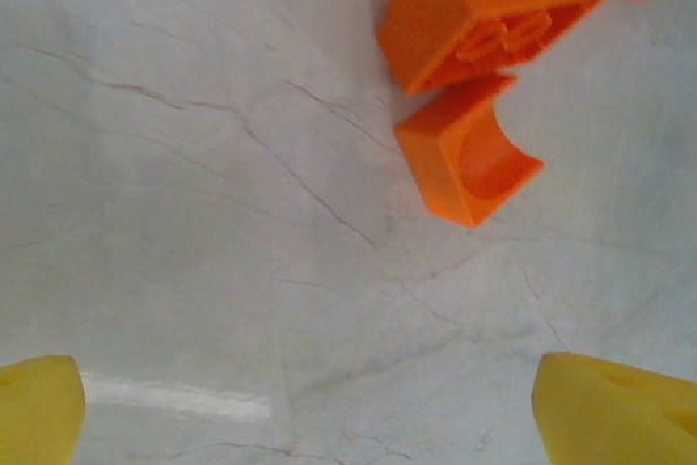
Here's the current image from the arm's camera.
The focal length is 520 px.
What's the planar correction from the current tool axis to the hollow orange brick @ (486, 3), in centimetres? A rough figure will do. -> 4 cm right, 6 cm up
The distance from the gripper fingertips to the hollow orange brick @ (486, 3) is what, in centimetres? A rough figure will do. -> 8 cm
